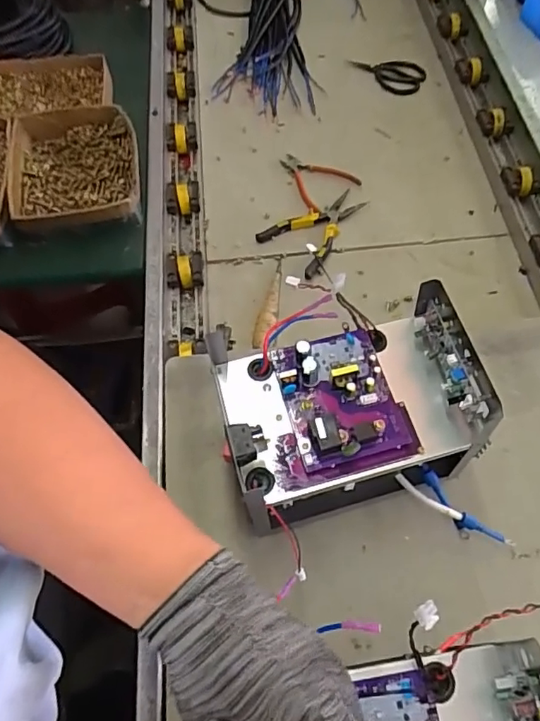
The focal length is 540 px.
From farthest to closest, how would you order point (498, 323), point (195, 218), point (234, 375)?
point (195, 218)
point (498, 323)
point (234, 375)

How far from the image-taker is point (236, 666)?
10.72 inches

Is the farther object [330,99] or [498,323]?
[330,99]

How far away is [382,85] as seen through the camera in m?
1.116

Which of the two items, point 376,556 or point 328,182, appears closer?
point 376,556

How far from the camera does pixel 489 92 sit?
3.362 feet

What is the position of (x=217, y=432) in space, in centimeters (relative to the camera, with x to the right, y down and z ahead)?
(-6.0, 8.5, 63.6)

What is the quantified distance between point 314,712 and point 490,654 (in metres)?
0.220

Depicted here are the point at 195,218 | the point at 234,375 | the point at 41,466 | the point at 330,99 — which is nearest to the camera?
the point at 41,466

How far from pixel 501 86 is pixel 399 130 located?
0.227m

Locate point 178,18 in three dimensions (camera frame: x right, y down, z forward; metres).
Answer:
(-0.194, -0.735, 1.164)

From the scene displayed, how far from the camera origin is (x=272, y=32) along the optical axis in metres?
1.215

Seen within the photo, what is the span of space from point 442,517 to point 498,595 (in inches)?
3.71

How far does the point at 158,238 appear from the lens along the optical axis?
2.634ft

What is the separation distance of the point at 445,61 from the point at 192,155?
603 millimetres

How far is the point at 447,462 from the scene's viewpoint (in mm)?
566

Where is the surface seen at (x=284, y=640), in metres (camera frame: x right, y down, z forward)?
(0.008, 0.147, 0.282)

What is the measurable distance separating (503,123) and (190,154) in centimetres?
56.3

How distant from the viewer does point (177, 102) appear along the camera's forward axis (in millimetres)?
1034

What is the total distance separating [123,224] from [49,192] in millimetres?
141

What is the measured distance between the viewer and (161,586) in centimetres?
30.1

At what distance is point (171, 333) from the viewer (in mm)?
752
